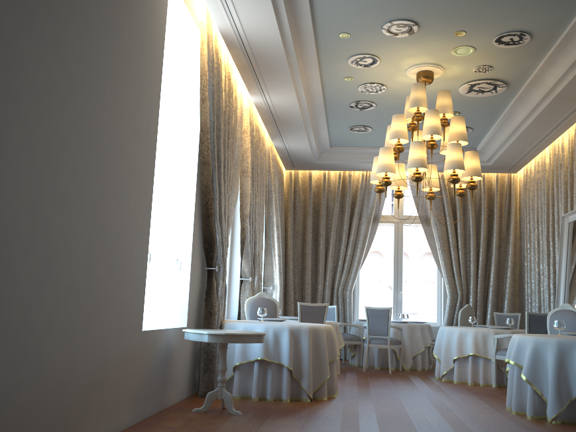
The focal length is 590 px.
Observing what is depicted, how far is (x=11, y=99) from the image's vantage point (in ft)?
10.0

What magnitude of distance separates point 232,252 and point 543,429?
17.3 ft

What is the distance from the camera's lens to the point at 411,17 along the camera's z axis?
666 centimetres

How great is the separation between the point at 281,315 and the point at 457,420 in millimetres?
5944

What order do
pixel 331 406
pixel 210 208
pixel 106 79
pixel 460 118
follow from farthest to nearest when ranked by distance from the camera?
pixel 460 118, pixel 210 208, pixel 331 406, pixel 106 79

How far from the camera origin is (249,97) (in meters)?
9.20

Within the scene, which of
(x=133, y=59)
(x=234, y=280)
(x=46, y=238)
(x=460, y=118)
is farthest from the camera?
(x=234, y=280)

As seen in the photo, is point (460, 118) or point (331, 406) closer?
point (331, 406)

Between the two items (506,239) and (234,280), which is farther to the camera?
(506,239)

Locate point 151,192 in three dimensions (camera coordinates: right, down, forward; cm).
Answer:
(-120, -21, 517)

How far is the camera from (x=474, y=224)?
12.4 meters

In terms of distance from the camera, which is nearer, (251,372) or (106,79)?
(106,79)

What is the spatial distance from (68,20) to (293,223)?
948cm

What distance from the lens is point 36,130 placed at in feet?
10.8

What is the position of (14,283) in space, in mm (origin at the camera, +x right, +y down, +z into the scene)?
(-1452, 358, 3119)

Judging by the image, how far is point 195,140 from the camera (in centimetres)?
670

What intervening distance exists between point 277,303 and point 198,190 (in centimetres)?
251

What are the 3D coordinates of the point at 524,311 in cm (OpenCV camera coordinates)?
(489, 196, 1215)

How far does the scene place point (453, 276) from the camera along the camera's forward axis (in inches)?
483

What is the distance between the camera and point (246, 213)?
903cm

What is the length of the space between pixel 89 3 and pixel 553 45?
18.6 ft

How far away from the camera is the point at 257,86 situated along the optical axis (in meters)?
8.22

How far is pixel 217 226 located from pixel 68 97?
11.0 feet
